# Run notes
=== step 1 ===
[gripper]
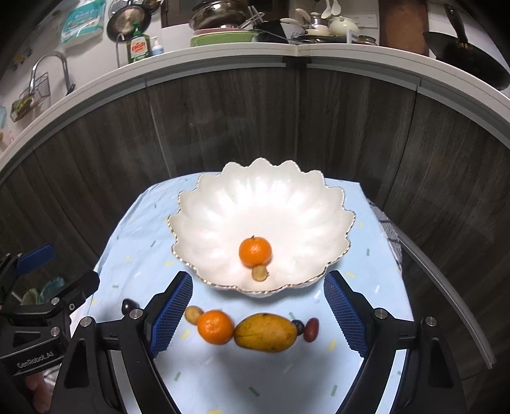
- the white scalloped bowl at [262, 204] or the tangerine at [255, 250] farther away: the white scalloped bowl
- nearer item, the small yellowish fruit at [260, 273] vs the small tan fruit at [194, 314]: the small tan fruit
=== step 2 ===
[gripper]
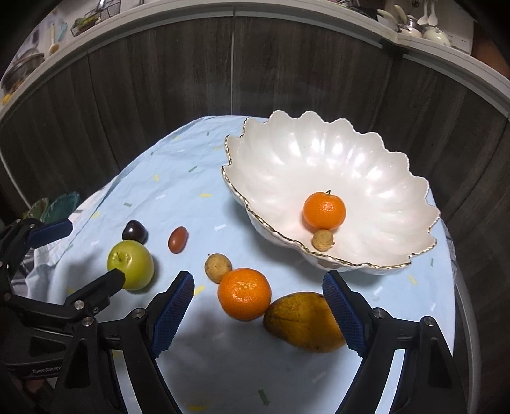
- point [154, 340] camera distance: 0.059 metres
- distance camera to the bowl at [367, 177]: 0.285 metres
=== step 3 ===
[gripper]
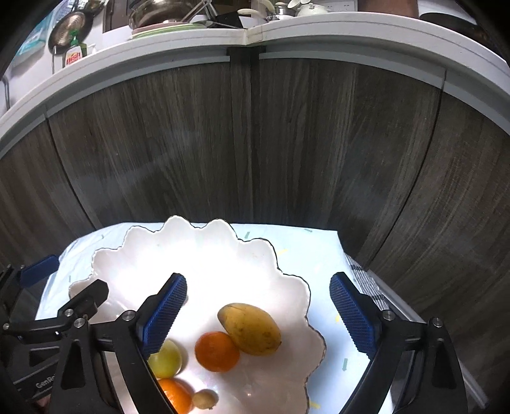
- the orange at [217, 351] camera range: 0.151 metres
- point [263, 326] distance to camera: 0.160 metres
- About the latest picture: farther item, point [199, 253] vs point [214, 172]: point [214, 172]
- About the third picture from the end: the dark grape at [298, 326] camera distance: 0.216 metres
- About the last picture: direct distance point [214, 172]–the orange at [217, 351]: 0.415 metres
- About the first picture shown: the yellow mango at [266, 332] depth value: 0.195 metres
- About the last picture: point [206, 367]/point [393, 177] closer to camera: point [206, 367]
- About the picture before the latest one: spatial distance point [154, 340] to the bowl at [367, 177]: 0.338 metres
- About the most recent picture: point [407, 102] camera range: 0.148 metres
